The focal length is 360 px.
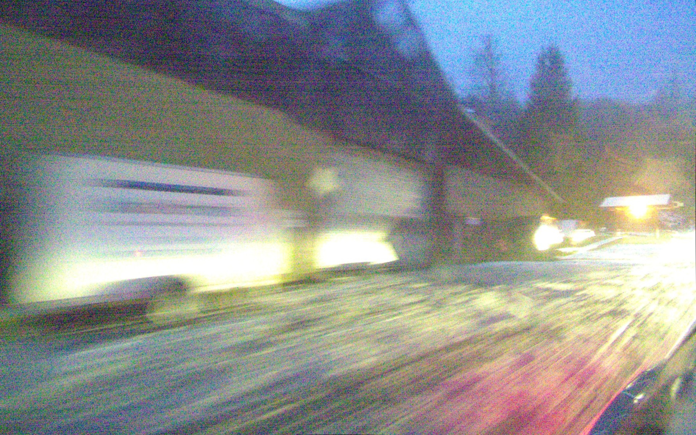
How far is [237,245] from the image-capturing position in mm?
6067

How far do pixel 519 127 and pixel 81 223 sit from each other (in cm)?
3226

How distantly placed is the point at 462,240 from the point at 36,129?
14903 millimetres

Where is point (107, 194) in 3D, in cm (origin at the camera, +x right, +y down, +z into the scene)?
(-319, -24, 486)

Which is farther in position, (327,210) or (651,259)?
(651,259)

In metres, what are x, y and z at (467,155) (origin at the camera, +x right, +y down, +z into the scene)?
(5.57, -2.50, 16.18)

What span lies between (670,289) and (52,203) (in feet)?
36.3

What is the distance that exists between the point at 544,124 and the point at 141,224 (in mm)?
31856

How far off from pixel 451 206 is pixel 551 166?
1845 cm

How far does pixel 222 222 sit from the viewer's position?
5933mm

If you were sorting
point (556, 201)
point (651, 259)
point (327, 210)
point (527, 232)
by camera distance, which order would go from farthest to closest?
1. point (556, 201)
2. point (527, 232)
3. point (651, 259)
4. point (327, 210)

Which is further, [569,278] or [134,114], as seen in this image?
[569,278]

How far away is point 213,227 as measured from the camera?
19.1ft

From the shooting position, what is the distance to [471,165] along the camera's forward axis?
644 inches

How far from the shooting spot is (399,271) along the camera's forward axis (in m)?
11.3

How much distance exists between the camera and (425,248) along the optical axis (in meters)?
14.8

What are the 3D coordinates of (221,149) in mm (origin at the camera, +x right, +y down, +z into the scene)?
(-2732, -1378, 8062)

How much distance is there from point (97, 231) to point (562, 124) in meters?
33.2

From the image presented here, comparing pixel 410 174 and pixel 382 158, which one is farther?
pixel 410 174

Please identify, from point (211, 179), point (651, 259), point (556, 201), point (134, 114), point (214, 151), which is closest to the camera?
point (211, 179)

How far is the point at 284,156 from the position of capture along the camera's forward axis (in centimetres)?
927

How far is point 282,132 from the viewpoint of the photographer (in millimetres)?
9222

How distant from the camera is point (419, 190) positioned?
14.5 metres
